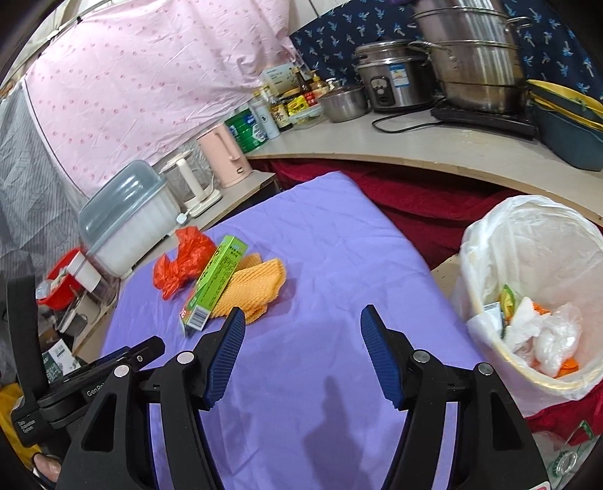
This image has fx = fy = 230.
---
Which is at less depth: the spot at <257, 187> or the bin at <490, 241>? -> the bin at <490, 241>
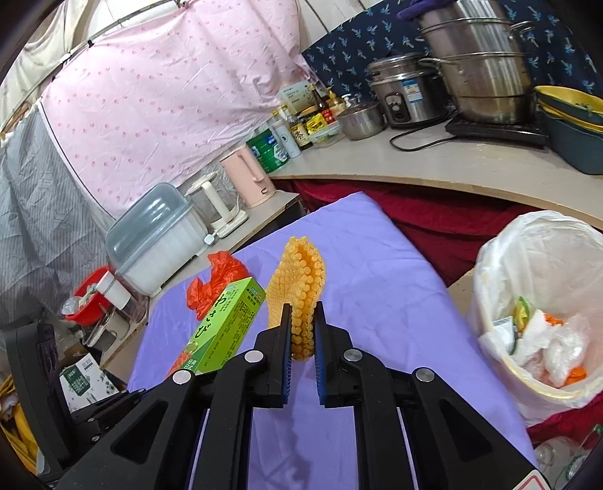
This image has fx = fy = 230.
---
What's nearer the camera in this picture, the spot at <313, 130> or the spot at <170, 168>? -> the spot at <170, 168>
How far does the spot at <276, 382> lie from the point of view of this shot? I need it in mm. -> 68 mm
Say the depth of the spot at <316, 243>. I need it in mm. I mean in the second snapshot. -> 470 mm
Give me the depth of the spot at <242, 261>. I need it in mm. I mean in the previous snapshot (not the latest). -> 373 mm
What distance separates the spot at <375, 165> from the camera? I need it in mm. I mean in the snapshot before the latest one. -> 586 mm
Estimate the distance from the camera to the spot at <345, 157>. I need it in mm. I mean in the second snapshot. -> 698 mm
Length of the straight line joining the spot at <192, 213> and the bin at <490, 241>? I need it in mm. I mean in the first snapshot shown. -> 830 mm
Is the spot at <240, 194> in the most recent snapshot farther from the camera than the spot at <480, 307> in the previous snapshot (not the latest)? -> yep
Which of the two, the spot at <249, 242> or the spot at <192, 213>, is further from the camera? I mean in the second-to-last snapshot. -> the spot at <192, 213>
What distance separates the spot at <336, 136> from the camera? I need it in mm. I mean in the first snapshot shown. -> 636 mm
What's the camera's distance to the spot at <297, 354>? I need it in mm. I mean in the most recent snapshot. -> 105 mm
